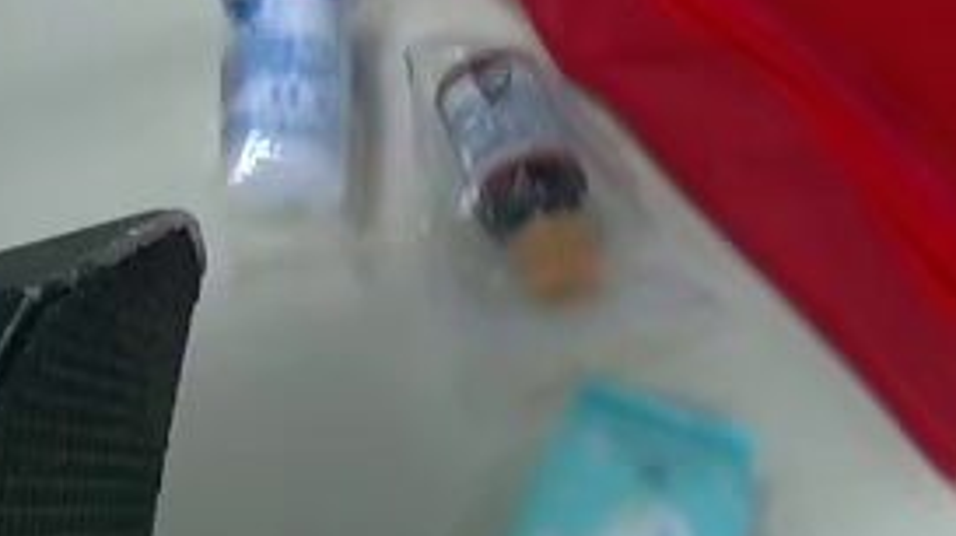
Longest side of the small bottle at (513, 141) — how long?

0.066 meters.

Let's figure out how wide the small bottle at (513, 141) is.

Looks like 0.028 meters.

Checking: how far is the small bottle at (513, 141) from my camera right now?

The depth is 0.325 meters.

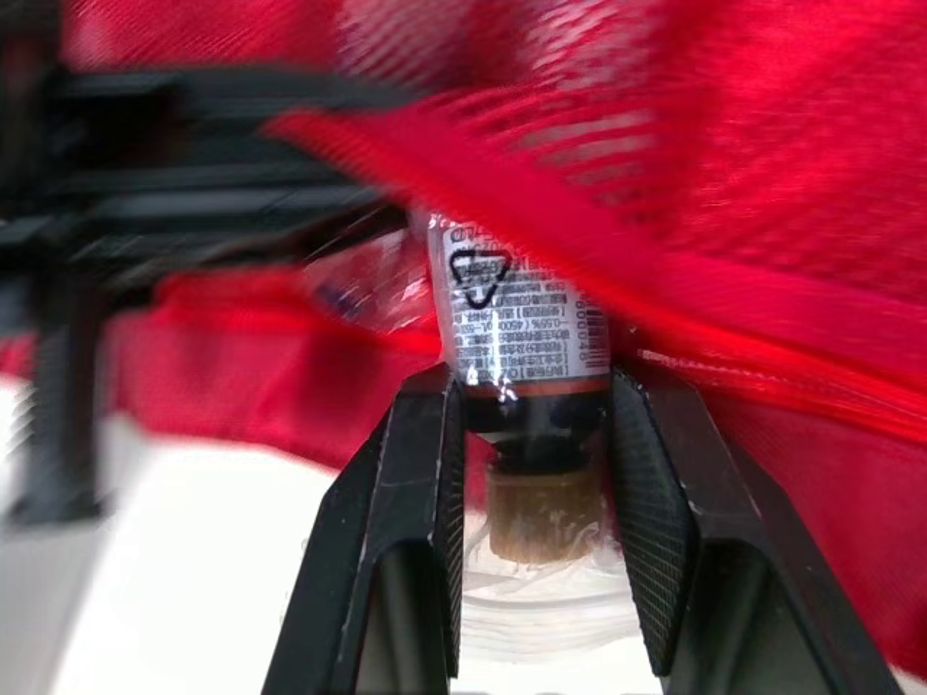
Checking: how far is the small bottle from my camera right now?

The depth is 0.083 meters.

